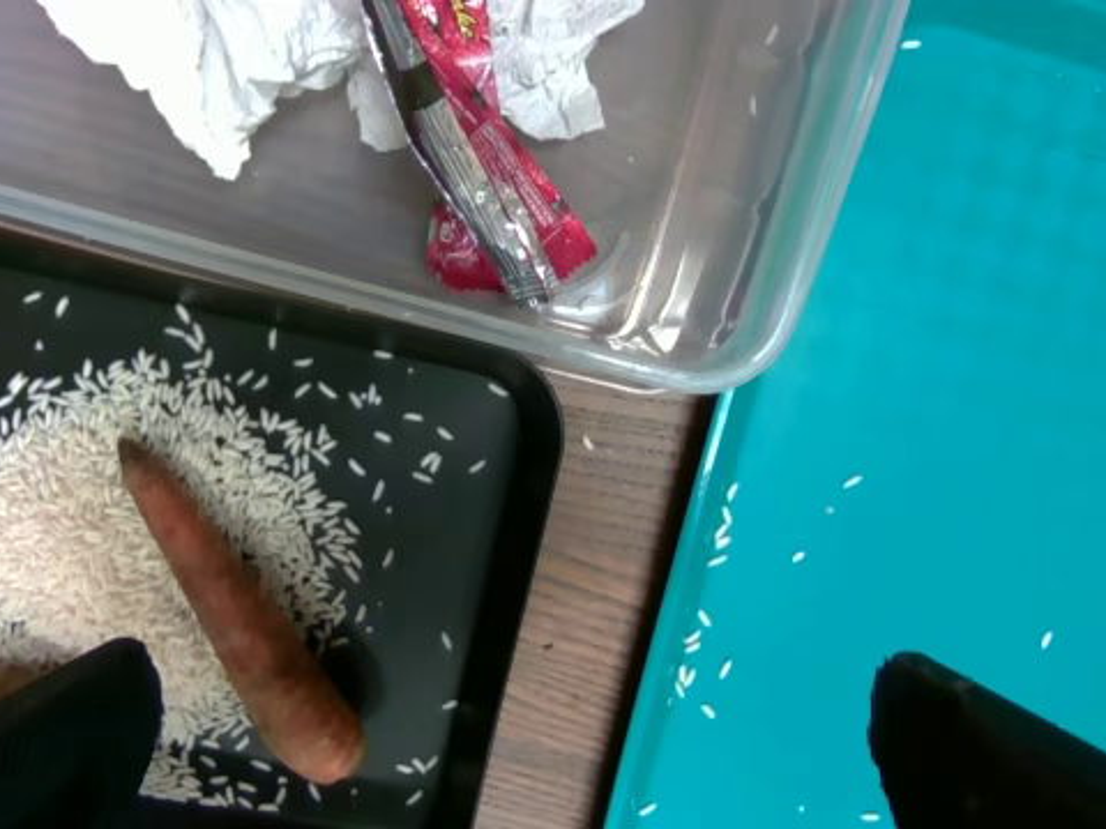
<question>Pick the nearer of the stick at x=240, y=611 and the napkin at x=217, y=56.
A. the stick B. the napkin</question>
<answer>B</answer>
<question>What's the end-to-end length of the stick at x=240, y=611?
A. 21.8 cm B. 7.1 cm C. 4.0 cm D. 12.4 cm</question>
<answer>D</answer>
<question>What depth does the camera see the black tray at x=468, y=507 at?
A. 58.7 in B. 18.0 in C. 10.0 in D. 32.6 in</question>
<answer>C</answer>
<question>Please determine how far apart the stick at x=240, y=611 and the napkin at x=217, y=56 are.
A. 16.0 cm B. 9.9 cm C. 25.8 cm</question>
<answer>A</answer>
